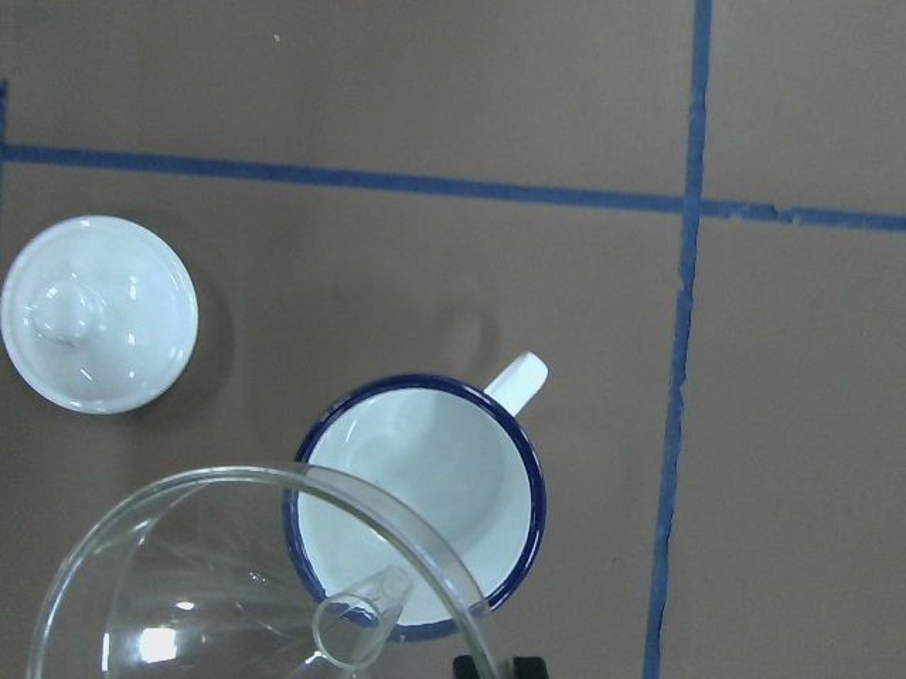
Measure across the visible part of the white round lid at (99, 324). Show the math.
True span: about 11.6 cm
Endpoints: (99, 215), (99, 412)
Apparent span = 412 - 215 = 197 px
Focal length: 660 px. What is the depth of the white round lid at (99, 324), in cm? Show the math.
Distance from the camera = focal length * true span / apparent span = 660 * 11.6 / 197 = 38.9 cm
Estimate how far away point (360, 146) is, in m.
0.412
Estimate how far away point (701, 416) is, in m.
0.413
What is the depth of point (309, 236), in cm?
41.3
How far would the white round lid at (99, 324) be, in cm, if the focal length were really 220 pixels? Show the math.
Distance from the camera = focal length * true span / apparent span = 220 * 11.6 / 197 = 13.0 cm
